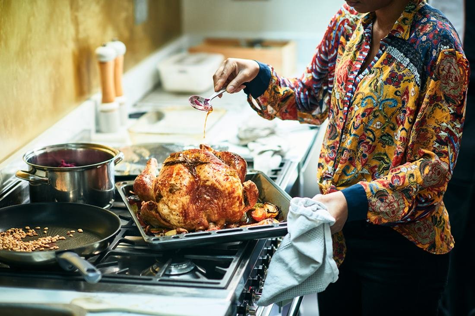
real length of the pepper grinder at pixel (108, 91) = 0.31 m
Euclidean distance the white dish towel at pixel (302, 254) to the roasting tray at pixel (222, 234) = 0.19 m
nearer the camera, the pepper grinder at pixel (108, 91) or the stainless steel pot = the stainless steel pot
